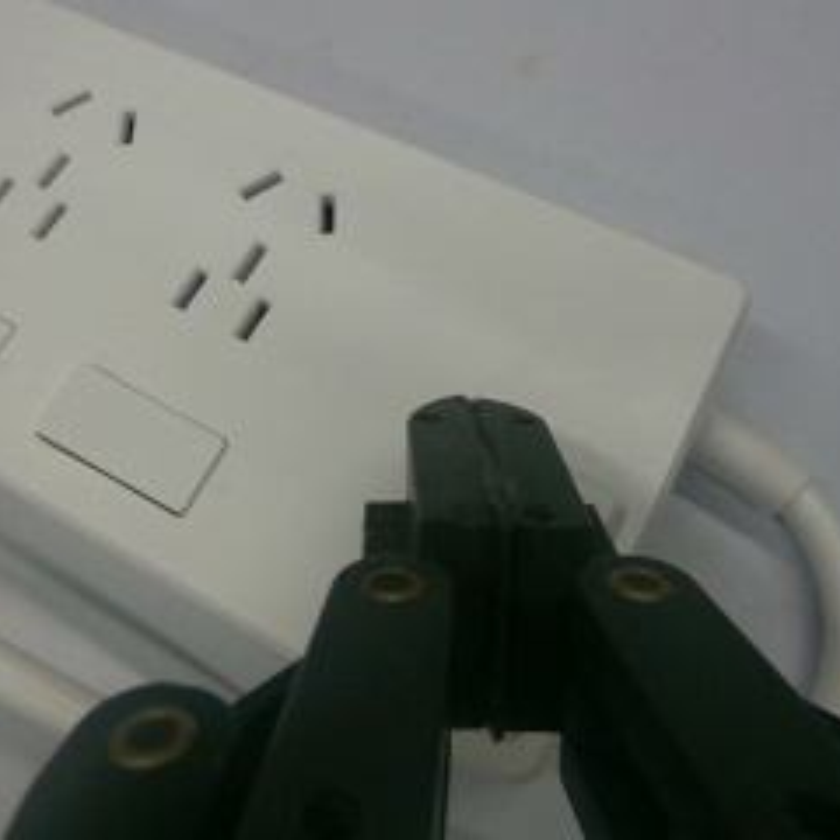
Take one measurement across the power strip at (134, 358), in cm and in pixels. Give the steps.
Actual size ≈ 9.6 cm
Edges: (51, 566), (245, 86)
Apparent size = √((245 − 51)² + (566 − 86)²) = 518 px
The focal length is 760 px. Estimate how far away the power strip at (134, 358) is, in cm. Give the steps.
Distance from the camera = focal length × actual size ÷ apparent size = 760 × 9.6 ÷ 518 = 14.1 cm
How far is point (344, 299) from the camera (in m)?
0.127
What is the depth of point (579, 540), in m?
0.076
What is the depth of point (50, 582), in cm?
13.9
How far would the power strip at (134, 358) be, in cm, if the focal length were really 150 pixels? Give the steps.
Distance from the camera = focal length × actual size ÷ apparent size = 150 × 9.6 ÷ 518 = 2.8 cm
